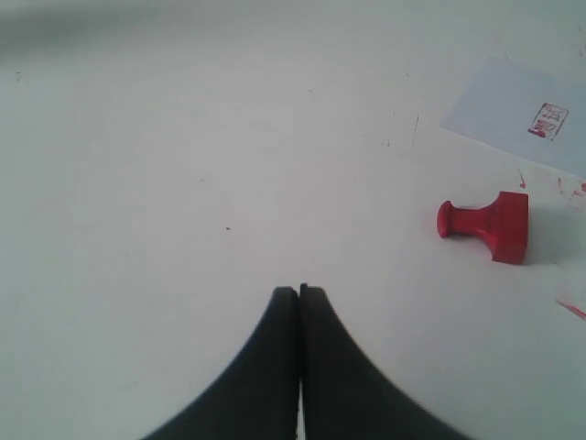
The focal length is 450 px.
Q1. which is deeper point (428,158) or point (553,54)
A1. Point (553,54).

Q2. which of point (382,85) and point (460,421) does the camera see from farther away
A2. Point (382,85).

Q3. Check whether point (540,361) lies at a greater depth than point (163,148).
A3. Nope.

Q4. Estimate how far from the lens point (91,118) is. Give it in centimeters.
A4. 39.0 cm.

